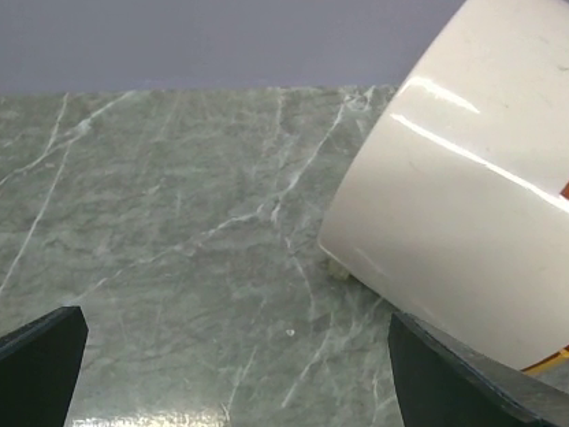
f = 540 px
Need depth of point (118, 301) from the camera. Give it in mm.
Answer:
474 millimeters
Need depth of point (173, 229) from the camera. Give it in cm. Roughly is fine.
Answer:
51 centimeters
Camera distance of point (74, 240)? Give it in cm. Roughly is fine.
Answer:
49 centimeters
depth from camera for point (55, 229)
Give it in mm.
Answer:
497 millimeters
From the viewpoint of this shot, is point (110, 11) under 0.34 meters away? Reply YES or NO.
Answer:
NO
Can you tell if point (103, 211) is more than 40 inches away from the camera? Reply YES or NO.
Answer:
NO
